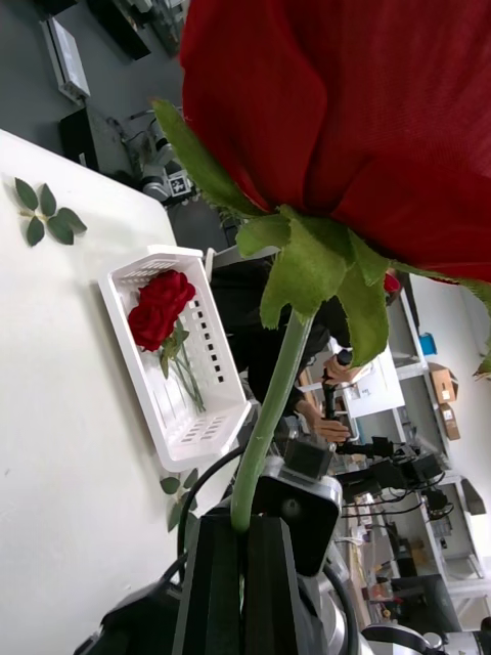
I need to know which of the spot at x=123, y=138 and the spot at x=438, y=560 is farther from the camera.
=> The spot at x=438, y=560
Check which of the spot at x=84, y=62 and the spot at x=97, y=647 is farther from the camera.
=> The spot at x=84, y=62
What distance is there between the spot at x=84, y=62 and the spot at x=123, y=138?
=> Approx. 48 cm
How far is the spot at x=159, y=382 located from the spot at x=366, y=602?
=> Approx. 264 cm
Next, the distance between the spot at x=109, y=362 and the spot at x=438, y=560.
=> Approx. 591 cm
